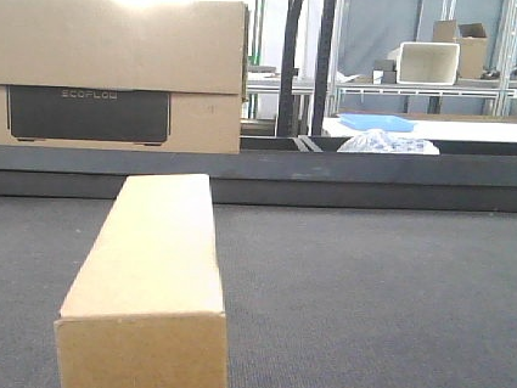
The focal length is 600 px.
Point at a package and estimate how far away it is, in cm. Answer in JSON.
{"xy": [146, 303], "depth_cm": 18.6}
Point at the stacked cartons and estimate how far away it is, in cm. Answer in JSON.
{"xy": [83, 77], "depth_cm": 89.0}
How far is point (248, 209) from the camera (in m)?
0.90
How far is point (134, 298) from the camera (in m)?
0.19
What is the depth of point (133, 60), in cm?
88.3
